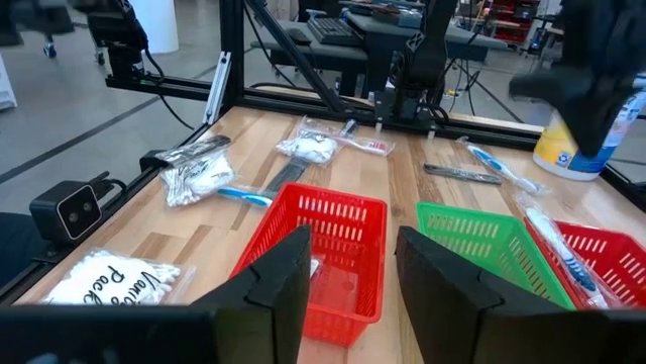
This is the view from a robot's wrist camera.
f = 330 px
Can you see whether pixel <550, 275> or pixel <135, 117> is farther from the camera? Pixel <135, 117>
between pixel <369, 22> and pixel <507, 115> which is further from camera Pixel <507, 115>
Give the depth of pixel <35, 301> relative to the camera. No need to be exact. Approx. 26 cm
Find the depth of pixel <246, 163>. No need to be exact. Approx. 50 cm
